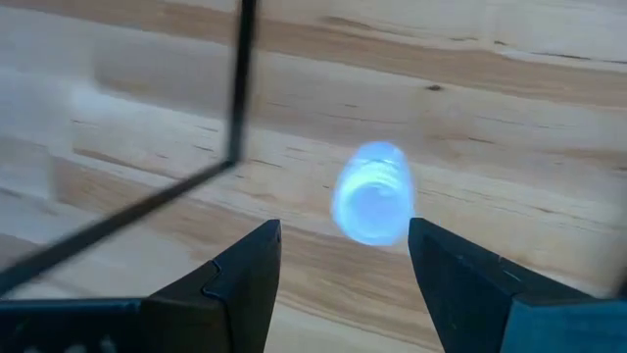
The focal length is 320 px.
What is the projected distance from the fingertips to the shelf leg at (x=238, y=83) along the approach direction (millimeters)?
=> 100 millimeters.
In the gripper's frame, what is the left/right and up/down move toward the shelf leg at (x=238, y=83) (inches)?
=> Left by 2.3 inches and up by 1.6 inches.
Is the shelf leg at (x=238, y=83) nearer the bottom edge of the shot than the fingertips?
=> No.
